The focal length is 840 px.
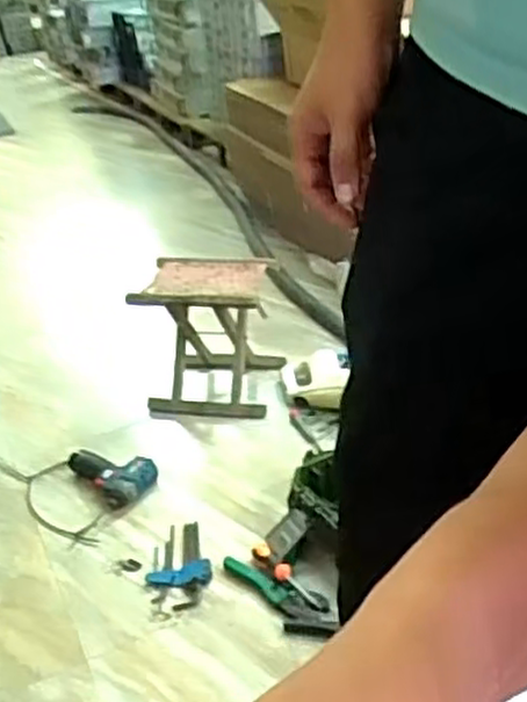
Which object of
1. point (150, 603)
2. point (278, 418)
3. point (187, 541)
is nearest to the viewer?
point (150, 603)

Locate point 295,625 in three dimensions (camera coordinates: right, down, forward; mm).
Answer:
(51, 442, 1319)

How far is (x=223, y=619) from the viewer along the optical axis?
53.48 inches

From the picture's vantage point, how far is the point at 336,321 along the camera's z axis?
2376 mm

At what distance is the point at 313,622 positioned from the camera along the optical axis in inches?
51.54

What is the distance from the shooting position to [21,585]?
1.511m

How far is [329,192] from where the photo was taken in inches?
27.07

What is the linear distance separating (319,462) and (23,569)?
0.579m

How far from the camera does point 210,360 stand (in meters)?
2.112

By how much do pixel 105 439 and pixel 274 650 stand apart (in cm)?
72.8

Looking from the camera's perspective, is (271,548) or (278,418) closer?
(271,548)

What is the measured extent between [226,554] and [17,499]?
0.519 meters

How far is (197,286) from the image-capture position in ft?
6.257

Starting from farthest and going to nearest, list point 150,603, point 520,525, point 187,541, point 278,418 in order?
point 278,418 → point 187,541 → point 150,603 → point 520,525

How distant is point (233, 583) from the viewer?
55.97 inches

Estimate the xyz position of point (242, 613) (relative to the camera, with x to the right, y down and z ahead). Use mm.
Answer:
(-36, 433, 1362)

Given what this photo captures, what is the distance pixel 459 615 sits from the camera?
213 millimetres

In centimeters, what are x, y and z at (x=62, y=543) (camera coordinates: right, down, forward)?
(-38.0, 36.5, 158.8)

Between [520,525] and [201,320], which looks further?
[201,320]

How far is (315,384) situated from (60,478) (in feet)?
1.964

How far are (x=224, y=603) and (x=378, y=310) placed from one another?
91.4cm

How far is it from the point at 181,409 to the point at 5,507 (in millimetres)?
449
